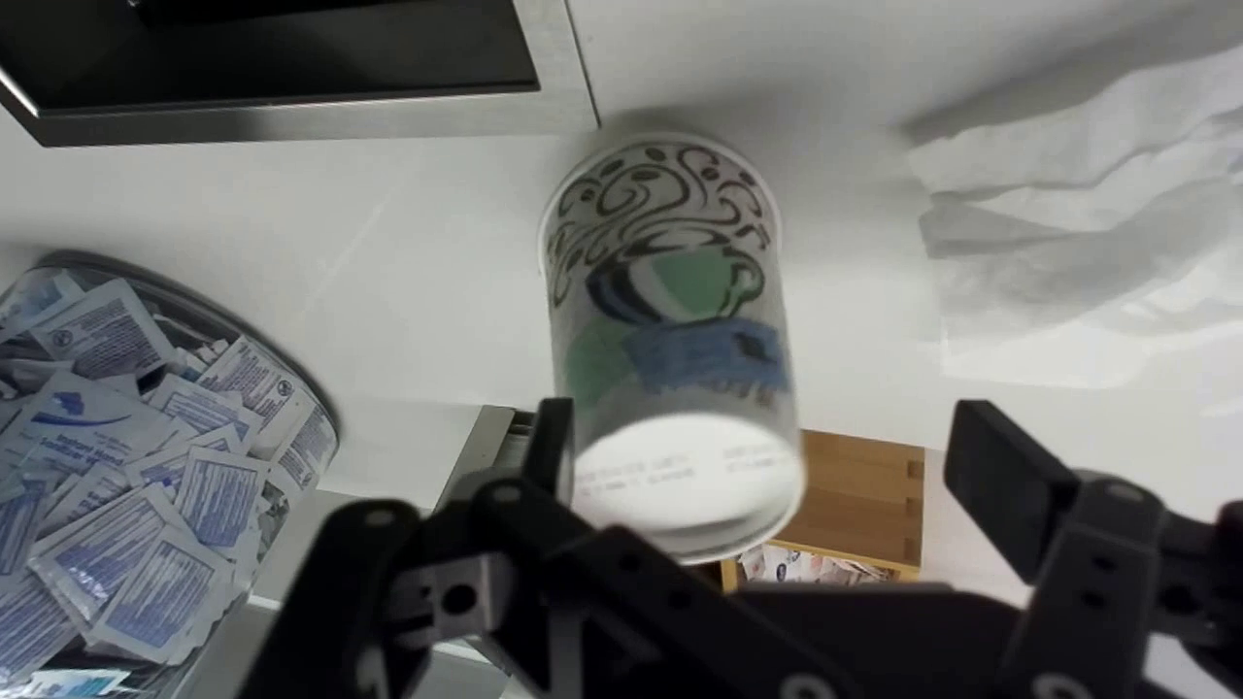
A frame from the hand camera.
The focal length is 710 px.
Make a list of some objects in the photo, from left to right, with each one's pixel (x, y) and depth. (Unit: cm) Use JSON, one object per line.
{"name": "white wipe packet", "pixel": [20, 516], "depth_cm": 33.5}
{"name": "white wipe packet", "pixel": [28, 376], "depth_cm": 36.8}
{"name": "white wipe packet", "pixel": [34, 627], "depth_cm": 32.6}
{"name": "white wipe packet", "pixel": [39, 296], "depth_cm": 39.7}
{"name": "white wipe packet", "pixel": [75, 423], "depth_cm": 36.0}
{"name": "white wipe packet", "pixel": [83, 563], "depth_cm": 34.4}
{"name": "white wipe packet", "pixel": [102, 484], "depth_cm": 35.8}
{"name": "white wipe packet", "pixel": [109, 332], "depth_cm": 38.9}
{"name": "bowl of packets", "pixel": [155, 448], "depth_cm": 37.7}
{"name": "white wipe packet", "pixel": [166, 467], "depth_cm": 37.9}
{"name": "white wipe packet", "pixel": [171, 602], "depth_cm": 37.5}
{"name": "white wipe packet", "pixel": [206, 411], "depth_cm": 39.9}
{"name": "white wipe packet", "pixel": [218, 495], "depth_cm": 39.9}
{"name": "white wipe packet", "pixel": [268, 389], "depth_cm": 42.8}
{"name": "white wipe packet", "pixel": [307, 452], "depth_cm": 46.2}
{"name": "paper cup", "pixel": [659, 251], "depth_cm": 20.0}

